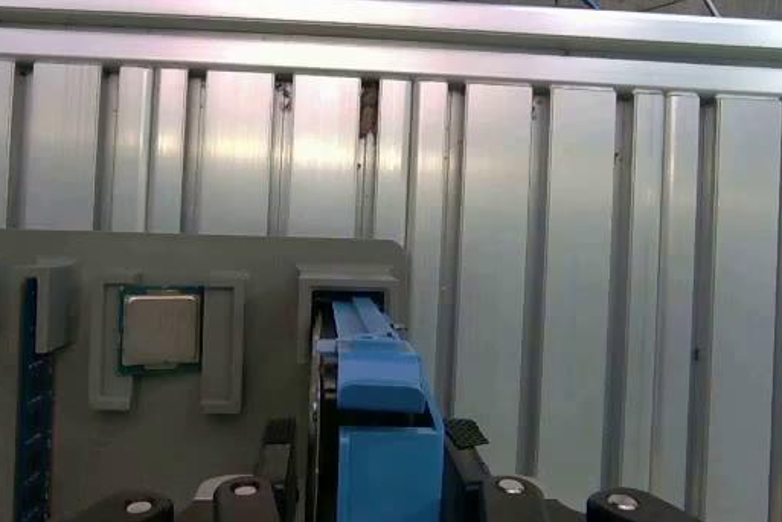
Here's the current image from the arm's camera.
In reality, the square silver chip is 3.2 cm wide.
